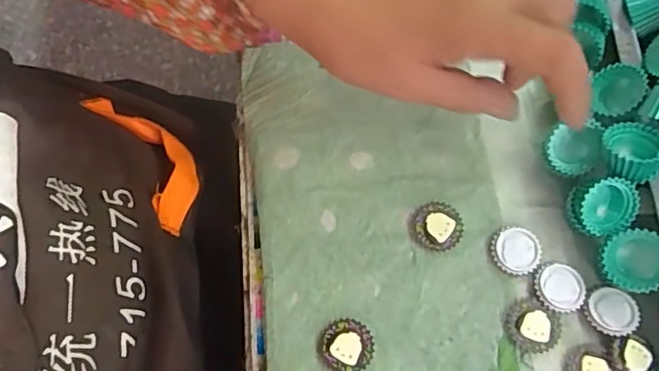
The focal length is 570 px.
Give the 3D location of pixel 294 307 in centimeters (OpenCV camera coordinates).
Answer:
(-1.9, 6.7, 31.4)

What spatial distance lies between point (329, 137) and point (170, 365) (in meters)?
0.17

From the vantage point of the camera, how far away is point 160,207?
0.37 metres

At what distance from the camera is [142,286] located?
31.4 cm

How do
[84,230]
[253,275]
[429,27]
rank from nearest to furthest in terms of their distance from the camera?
[429,27]
[84,230]
[253,275]

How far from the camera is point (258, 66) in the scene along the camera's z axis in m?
0.36

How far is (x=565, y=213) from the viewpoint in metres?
0.33

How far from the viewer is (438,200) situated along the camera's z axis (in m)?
0.33

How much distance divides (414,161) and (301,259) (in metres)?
0.09

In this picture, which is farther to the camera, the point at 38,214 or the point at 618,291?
the point at 618,291

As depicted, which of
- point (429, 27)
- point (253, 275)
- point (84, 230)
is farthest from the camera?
point (253, 275)

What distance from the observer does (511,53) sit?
26.0 cm

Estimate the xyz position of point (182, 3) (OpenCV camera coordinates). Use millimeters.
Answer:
(-75, -93, 288)

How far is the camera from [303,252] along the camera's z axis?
12.75 inches

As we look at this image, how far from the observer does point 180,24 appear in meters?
0.30

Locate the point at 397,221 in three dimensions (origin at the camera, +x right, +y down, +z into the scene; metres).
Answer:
(0.040, 0.021, 0.329)

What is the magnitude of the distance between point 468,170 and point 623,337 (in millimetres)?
122

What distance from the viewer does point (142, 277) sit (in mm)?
318

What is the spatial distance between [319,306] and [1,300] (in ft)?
0.51

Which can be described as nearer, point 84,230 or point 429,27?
point 429,27

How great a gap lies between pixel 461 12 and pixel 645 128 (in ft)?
0.42

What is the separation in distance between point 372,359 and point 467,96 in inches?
5.83

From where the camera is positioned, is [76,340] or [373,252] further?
[373,252]
